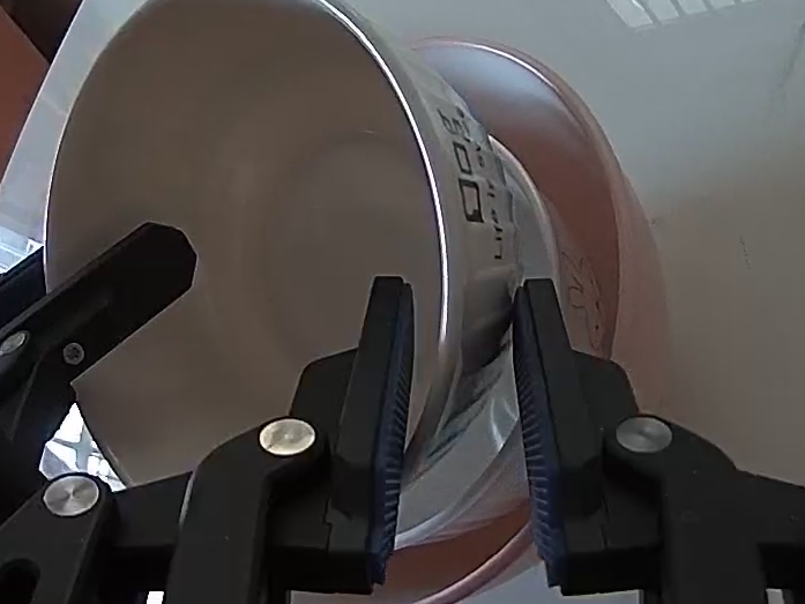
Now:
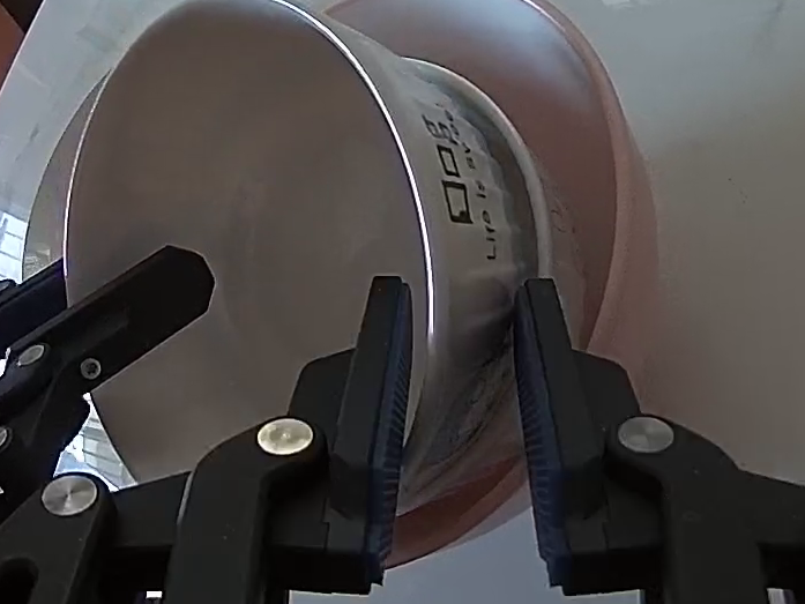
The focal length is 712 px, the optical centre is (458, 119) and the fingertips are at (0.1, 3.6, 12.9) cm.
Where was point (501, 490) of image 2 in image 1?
[519, 540]
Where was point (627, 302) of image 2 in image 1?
[632, 341]
